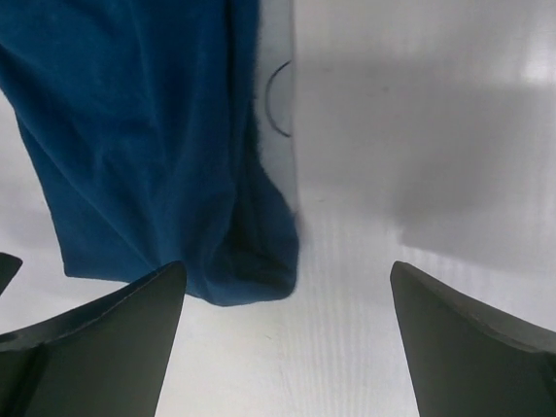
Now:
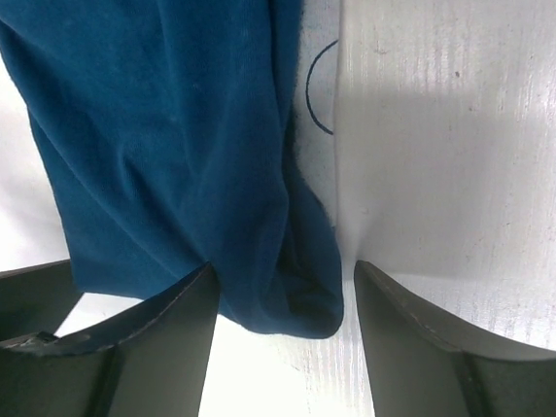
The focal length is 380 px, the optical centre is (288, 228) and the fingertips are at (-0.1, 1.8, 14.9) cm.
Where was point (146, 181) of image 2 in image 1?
[123, 178]
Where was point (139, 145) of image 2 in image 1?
[118, 147]
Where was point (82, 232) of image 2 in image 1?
[70, 224]
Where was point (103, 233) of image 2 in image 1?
[89, 224]
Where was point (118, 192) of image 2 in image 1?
[100, 189]
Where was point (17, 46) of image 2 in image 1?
[6, 60]
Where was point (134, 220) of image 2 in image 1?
[115, 212]
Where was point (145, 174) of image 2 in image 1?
[123, 172]
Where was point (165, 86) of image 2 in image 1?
[144, 97]
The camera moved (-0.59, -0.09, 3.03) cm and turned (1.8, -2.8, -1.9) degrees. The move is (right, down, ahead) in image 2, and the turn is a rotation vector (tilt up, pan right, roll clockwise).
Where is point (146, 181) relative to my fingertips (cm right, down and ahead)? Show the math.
Same point in image 1: (123, 178)
Lens distortion: small
With the camera's turn undone = (123, 178) rotated by (-1.8, 2.8, 1.9) degrees = (147, 186)
Disparity in y = 186 - 181 = 5 px, too small to triangulate
Depth by eye ≈ 15.5 cm
Right of the camera = (x - centre x) · depth / focal length = (146 - 288) · 15.5 / 380 = -5.8 cm
Down from the camera = (y - centre y) · depth / focal length = (181 - 228) · 15.5 / 380 = -1.9 cm
Offset = (right, down, depth) - fingertips = (-5.8, -1.9, 15.5) - (-0.1, 1.8, 14.9) = (-5.7, -3.7, 0.6) cm
Would the fingertips close on that exact spot? no
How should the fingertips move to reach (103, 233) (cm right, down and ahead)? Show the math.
Same point in image 1: (89, 224)
Lens distortion: small
With the camera's turn undone = (89, 224) rotated by (-1.8, 2.8, 1.9) degrees = (112, 230)
Disparity in x = 112 - 103 = 9 px, too small to triangulate
Depth by eye ≈ 17.5 cm
Right of the camera = (x - centre x) · depth / focal length = (103 - 288) · 17.5 / 380 = -8.5 cm
Down from the camera = (y - centre y) · depth / focal length = (233 - 228) · 17.5 / 380 = 0.2 cm
Offset = (right, down, depth) - fingertips = (-8.5, 0.2, 17.5) - (-0.1, 1.8, 14.9) = (-8.4, -1.6, 2.6) cm
Would the fingertips close on that exact spot? no
